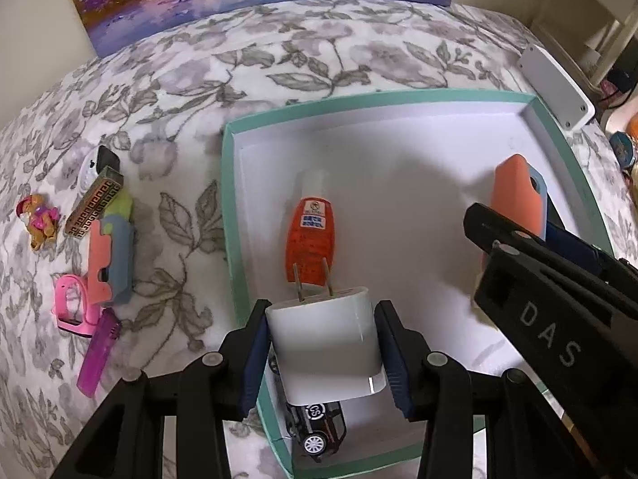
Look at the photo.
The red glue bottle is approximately 2.5 centimeters in width.
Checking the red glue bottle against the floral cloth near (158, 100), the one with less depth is the red glue bottle.
